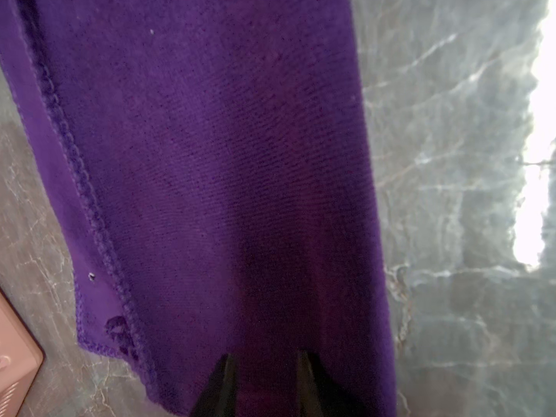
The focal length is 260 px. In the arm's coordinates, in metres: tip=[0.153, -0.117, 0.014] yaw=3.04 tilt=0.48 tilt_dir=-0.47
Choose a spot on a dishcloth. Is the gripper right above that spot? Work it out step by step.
Dishcloth: pixel (212, 168)
Spot straight below the gripper: (270, 360)
Offset right in the picture ≈ -0.021 m
Offset up in the picture ≈ 0.066 m
Picture right, in the arm's axes = (cos(yaw), sin(yaw)) = (cos(3.04), sin(3.04)) = (-0.995, 0.101)
Picture up, in the arm's axes = (-sin(yaw), cos(yaw)) = (-0.101, -0.995)
Move = offset right × picture right + offset up × picture up = -0.021 × (-0.995, 0.101) + 0.066 × (-0.101, -0.995) = (0.014, -0.068) m
Target = tip + move = (0.153, -0.117) + (0.014, -0.068) = (0.167, -0.185) m
Distance to move = √(0.014² + (-0.068)²) = 0.069 m
Lined up (within 0.02 m)? 0.069 ≥ 0.02, so no
